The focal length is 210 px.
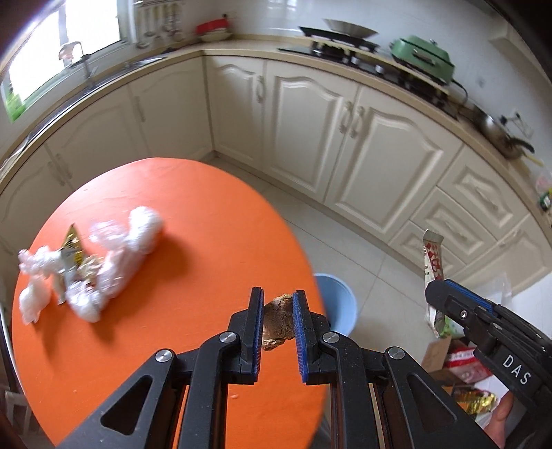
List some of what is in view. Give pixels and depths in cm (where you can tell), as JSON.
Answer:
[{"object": "green cooker", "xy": [421, 55]}, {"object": "round orange table", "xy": [193, 221], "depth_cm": 24.6}]

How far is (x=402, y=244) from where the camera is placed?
0.940 meters

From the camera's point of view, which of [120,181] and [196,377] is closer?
[196,377]

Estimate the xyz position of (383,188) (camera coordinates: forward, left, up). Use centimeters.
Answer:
(80.1, -43.7, 22.5)

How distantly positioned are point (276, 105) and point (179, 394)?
0.979 metres

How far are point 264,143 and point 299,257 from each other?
93.2 cm

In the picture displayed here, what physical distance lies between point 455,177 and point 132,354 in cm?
93.8

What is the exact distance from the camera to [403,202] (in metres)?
0.783

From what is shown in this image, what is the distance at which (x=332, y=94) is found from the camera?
2.053ft

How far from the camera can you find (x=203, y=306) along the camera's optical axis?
195mm

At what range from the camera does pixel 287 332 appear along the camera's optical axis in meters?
0.113

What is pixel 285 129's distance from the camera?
2.861 ft

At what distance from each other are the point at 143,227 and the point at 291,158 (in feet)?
2.950

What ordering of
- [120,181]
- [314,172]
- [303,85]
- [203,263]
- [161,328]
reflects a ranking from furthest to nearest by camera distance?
1. [314,172]
2. [303,85]
3. [120,181]
4. [203,263]
5. [161,328]

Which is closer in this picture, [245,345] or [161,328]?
[245,345]

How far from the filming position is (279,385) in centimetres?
16.1

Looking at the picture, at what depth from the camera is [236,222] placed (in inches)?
9.81

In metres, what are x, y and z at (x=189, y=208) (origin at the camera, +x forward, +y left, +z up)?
(0.256, 0.113, 0.043)
